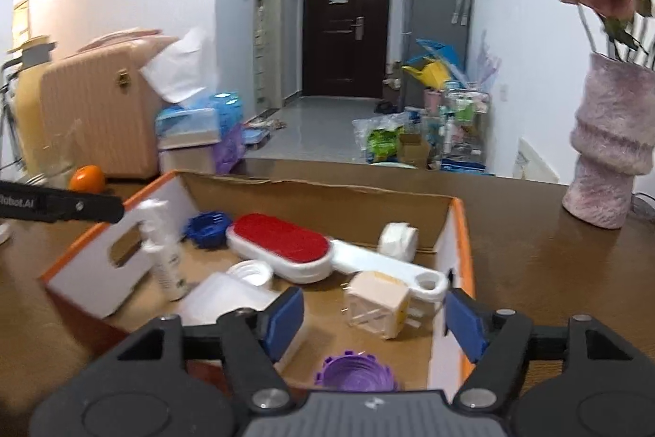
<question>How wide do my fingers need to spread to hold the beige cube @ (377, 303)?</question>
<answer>Approximately 5.0 cm.</answer>
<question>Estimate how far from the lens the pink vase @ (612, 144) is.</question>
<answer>Approximately 37.8 cm.</answer>
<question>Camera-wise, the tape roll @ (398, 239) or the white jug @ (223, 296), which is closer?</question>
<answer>The white jug.</answer>
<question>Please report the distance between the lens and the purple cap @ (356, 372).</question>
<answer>Approximately 19.3 cm.</answer>
